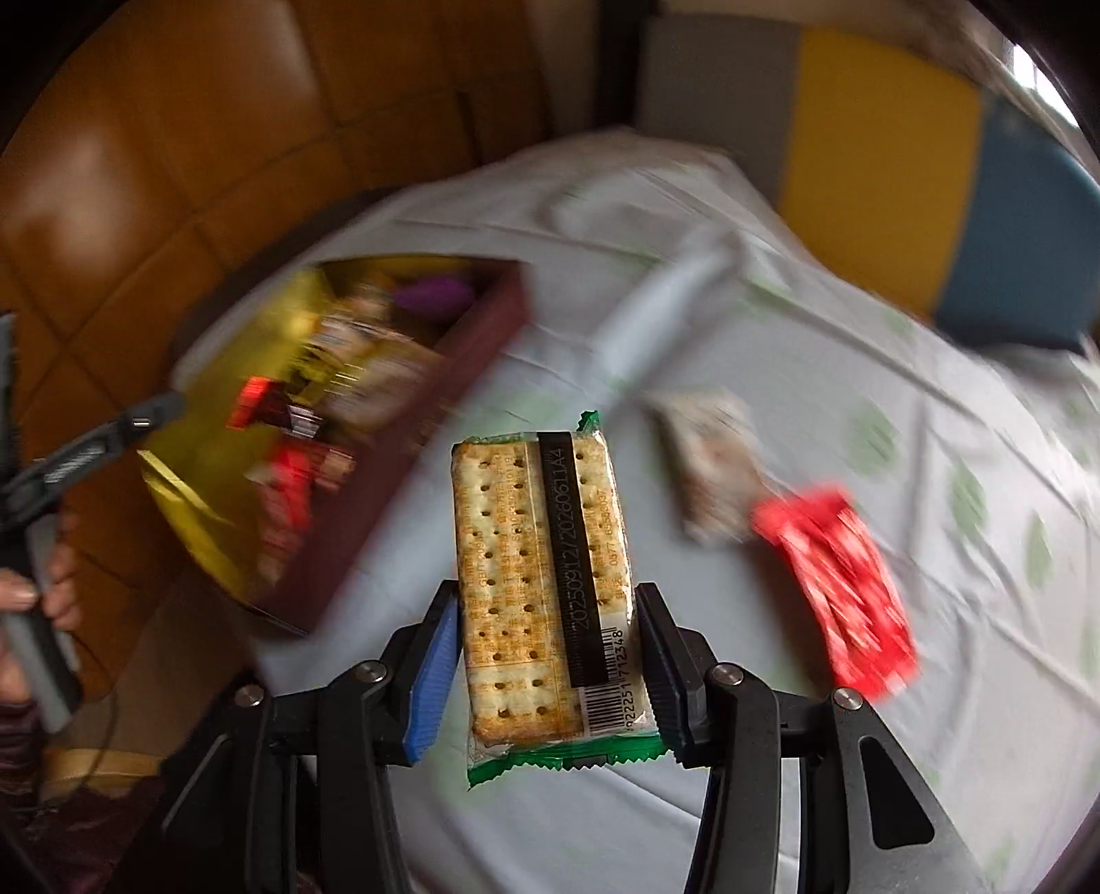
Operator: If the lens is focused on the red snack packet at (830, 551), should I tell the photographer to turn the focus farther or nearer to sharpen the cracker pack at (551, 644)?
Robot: Nearer
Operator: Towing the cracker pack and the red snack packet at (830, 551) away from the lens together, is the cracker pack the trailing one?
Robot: Yes
